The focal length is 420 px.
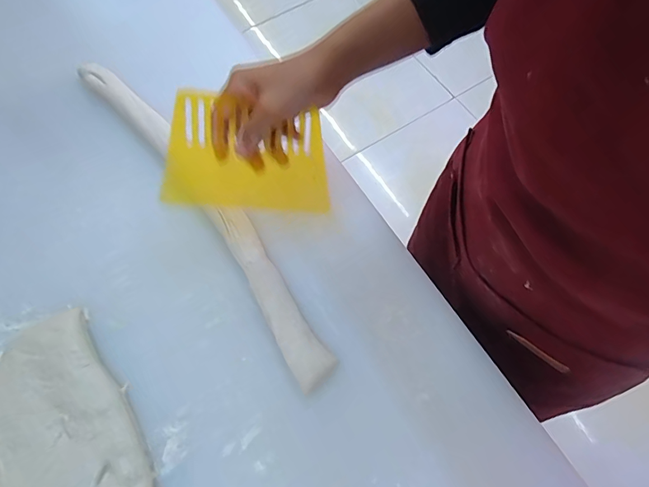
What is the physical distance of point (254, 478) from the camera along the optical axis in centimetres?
38.8

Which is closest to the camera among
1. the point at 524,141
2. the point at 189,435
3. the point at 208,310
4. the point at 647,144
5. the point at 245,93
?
the point at 647,144

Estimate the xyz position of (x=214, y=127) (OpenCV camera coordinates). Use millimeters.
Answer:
(-97, -103, 384)

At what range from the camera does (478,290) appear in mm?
421

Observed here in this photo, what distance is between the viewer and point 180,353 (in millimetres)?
443

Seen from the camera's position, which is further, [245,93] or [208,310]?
[208,310]

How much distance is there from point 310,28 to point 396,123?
76.0cm

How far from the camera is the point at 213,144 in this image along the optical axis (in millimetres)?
390

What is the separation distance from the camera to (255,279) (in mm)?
442

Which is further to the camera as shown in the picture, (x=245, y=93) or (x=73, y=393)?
(x=73, y=393)

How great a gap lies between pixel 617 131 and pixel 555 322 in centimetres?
20.7

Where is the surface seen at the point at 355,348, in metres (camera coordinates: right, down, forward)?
(0.032, 0.107, 0.424)

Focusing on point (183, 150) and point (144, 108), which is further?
point (144, 108)

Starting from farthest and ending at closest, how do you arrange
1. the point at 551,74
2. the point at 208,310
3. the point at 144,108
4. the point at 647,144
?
the point at 144,108 > the point at 208,310 > the point at 551,74 > the point at 647,144

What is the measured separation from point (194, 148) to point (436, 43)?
24.2 cm

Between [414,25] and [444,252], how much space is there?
0.25 metres

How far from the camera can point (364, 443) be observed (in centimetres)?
38.9

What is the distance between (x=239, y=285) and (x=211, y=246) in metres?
0.06

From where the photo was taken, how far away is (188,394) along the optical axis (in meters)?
0.42

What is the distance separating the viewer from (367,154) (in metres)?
1.44

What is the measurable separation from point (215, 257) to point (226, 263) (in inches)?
0.60

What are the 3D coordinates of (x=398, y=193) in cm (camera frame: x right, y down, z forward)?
(25.9, -17.2, 143.6)

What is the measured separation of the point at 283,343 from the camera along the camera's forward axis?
0.41 meters
